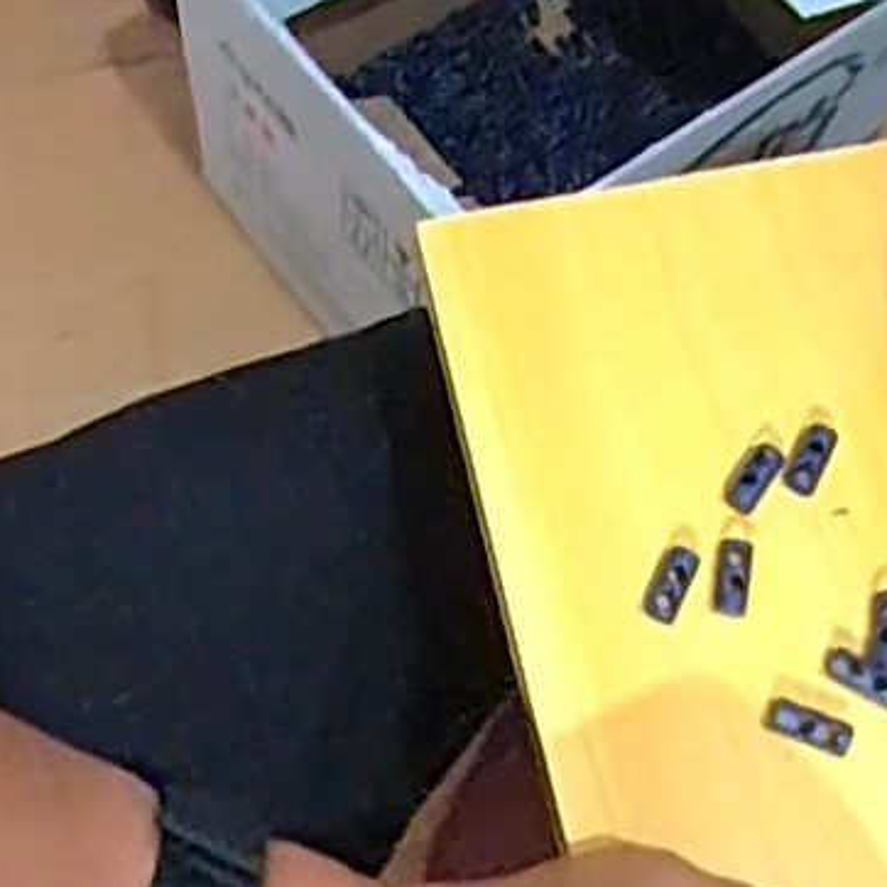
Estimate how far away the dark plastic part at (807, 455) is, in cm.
36.9
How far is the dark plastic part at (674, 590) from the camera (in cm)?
35.3
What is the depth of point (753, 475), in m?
0.364
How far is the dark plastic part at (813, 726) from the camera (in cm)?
33.8
